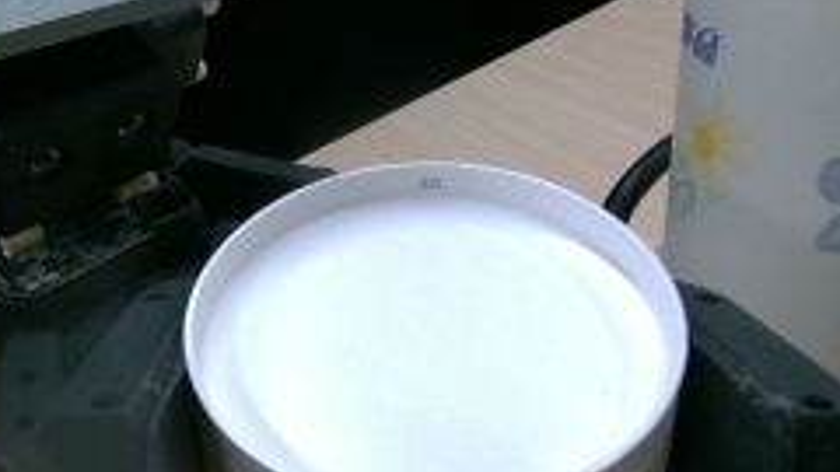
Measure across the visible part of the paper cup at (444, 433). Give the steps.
True size ≈ 4.5 cm
Edges: (208, 433), (666, 433)
Size in the image = 666 - 208 = 458 px
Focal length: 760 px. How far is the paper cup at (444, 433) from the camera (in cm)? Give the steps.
Depth = focal length · true size / size in the image = 760 · 4.5 / 458 = 7.5 cm
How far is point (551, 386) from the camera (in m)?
0.078
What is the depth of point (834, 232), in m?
0.116
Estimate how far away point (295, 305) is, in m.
0.086
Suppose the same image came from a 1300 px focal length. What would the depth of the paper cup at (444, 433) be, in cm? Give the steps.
Depth = focal length · true size / size in the image = 1300 · 4.5 / 458 = 12.8 cm
